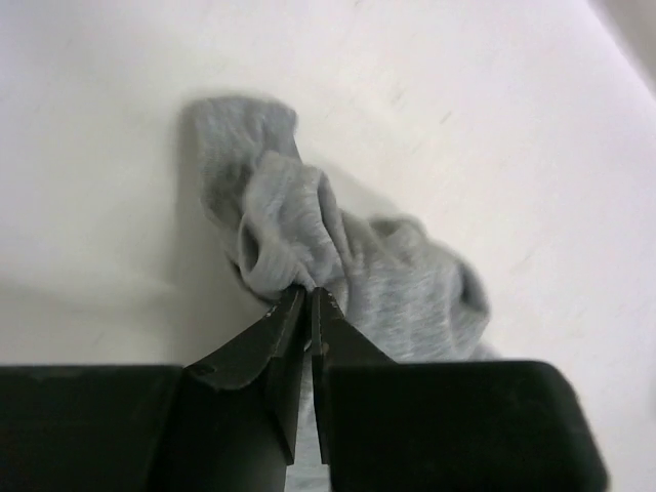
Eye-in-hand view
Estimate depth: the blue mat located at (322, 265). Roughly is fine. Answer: I don't see the blue mat anywhere in the frame.
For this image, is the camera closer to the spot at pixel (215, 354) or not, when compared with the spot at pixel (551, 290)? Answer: yes
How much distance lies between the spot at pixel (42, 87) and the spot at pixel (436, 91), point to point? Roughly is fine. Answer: That's roughly 0.22 metres.
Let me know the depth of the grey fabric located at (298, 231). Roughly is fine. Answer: Maybe 0.16 metres.
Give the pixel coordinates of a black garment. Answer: This image doesn't seem to have a black garment in it.
